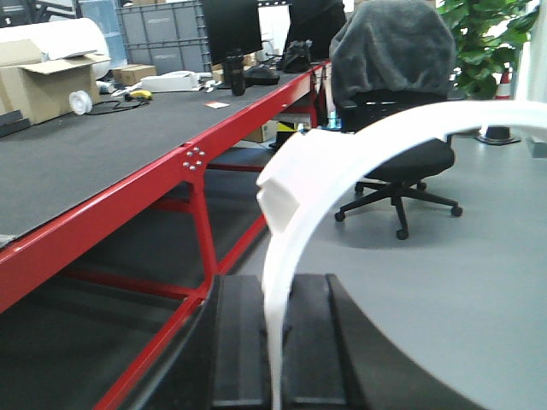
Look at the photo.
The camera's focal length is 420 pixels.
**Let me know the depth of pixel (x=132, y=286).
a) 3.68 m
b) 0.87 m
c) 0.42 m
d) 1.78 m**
d)

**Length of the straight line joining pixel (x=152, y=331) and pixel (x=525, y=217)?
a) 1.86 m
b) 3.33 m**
a)

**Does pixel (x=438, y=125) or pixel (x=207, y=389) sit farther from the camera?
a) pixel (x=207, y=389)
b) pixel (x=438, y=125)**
b)

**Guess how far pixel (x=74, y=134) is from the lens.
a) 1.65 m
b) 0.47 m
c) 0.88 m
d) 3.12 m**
a)

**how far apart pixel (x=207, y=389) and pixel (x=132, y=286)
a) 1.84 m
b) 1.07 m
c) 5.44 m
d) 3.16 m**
a)

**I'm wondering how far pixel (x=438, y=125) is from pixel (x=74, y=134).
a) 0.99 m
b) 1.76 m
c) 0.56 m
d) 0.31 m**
b)

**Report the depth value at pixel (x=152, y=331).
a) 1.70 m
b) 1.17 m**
a)

